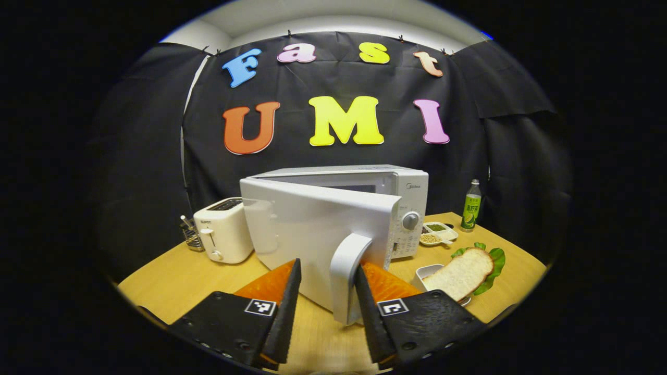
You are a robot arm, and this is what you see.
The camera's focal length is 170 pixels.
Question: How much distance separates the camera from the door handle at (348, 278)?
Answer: The camera is 11.5 cm from the door handle at (348, 278).

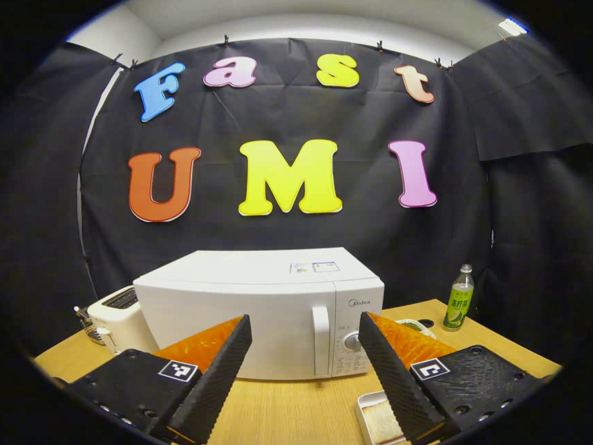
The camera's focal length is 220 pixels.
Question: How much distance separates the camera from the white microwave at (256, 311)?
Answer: The camera is 28.5 cm from the white microwave at (256, 311).

